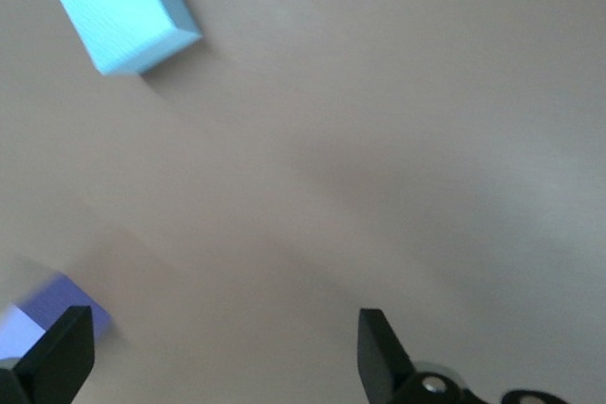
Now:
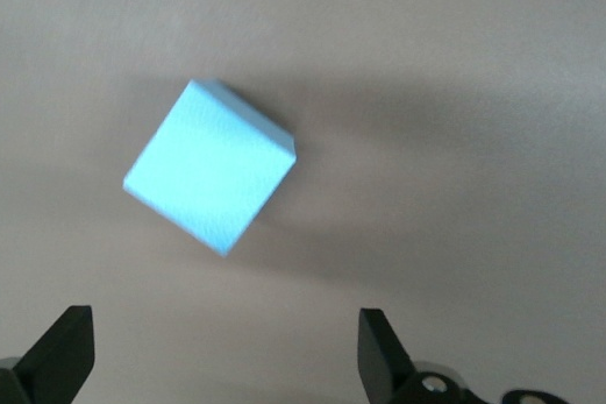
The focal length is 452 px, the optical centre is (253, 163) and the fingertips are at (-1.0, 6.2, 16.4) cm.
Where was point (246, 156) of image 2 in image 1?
[140, 6]
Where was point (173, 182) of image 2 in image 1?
[86, 4]
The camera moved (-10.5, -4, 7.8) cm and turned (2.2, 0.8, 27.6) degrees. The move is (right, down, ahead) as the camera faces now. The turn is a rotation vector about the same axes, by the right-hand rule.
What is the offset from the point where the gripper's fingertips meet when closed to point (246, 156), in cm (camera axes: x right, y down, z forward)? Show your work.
Match in image 1: (140, 6)
Lens distortion: small
Without the rotation = (140, 6) rotated by (-2.2, -0.8, -27.6) degrees = (79, 95)
Shift in x = 79 - 246 = -167 px
Pixels from centre = 79 - 253 = -174 px
Depth = (focal length × move right - pixels from centre × move ahead) / shift = (452 × (-10.5) - (-174) × 7.8) / (-167) = (-4746 - (-1357.2)) / (-167) = -3388.8 / (-167) = 20.3 cm
Right of the camera = (x - centre x) × depth / focal length = (246 - 253) × 20.3 / 452 = -0.3 cm
Down from the camera = (y - centre y) × depth / focal length = (156 - 163) × 20.3 / 452 = -0.3 cm
From the fingertips = (right, down, depth) - fingertips = (-0.3, -0.3, 20.3) - (-1.0, 6.2, 16.4) = (0.7, -6.5, 3.9) cm
Would closing now pinch that exact spot? no
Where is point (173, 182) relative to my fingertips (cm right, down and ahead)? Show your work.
Match in image 1: (86, 4)
Lens distortion: small
Without the rotation = (86, 4) rotated by (-2.2, -0.8, -27.6) degrees = (30, 118)
Shift in x = 30 - 173 = -143 px
Pixels from centre = 30 - 253 = -223 px
Depth = (focal length × move right - pixels from centre × move ahead) / shift = (452 × (-10.5) - (-223) × 7.8) / (-143) = (-4746 - (-1739.4)) / (-143) = -3006.6 / (-143) = 21.0 cm
Right of the camera = (x - centre x) × depth / focal length = (173 - 253) × 21.0 / 452 = -3.7 cm
Down from the camera = (y - centre y) × depth / focal length = (182 - 163) × 21.0 / 452 = 0.9 cm
From the fingertips = (right, down, depth) - fingertips = (-3.7, 0.9, 21.0) - (-1.0, 6.2, 16.4) = (-2.7, -5.3, 4.6) cm
Would closing now pinch that exact spot? no
